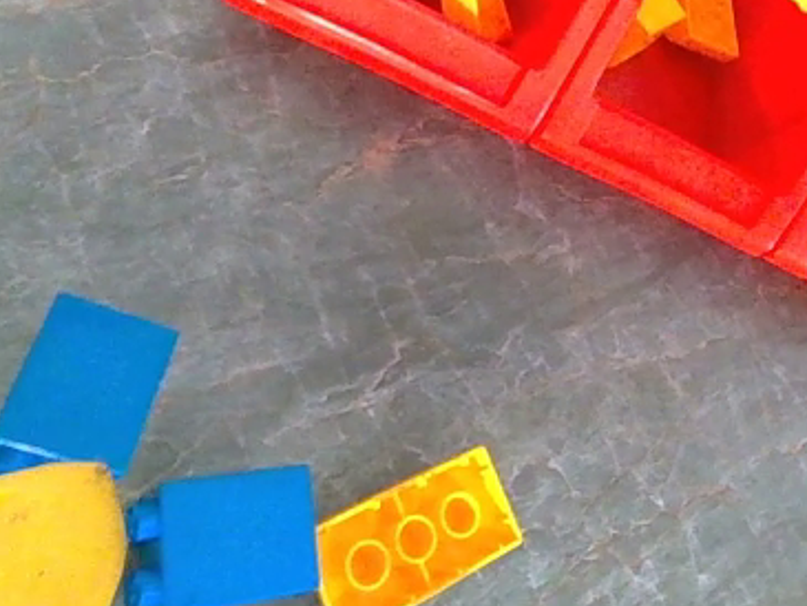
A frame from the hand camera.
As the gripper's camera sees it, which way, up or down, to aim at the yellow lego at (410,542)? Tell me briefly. Looks like down.
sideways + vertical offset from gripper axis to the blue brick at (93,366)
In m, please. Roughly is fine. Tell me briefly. Move 0.11 metres to the left and 0.06 metres down.
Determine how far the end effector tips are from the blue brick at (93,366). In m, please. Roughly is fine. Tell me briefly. The gap is 0.17 metres.
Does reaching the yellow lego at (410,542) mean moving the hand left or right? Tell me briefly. Left.
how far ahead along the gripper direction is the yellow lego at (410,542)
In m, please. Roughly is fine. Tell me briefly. It's 0.11 metres.
